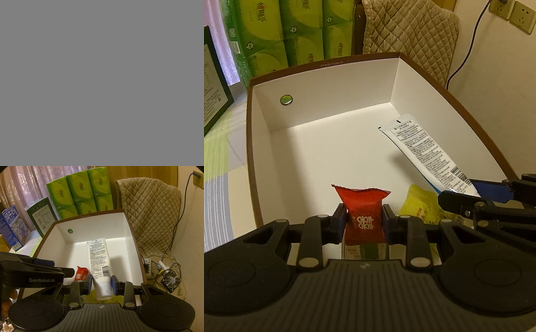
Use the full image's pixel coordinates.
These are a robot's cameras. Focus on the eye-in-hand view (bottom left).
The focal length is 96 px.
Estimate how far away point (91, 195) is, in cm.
33.5
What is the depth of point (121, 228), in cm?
32.2
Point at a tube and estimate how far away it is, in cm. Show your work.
Position in the image: (100, 266)
Endpoints: (89, 271), (110, 267)
Apparent size = √((110 - 89)² + (271 - 267)²) = 21 px
Physical size ≈ 3.4 cm
Depth = focal length × physical size / apparent size = 96 × 3.4 / 21 = 15.5 cm
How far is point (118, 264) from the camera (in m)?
0.284
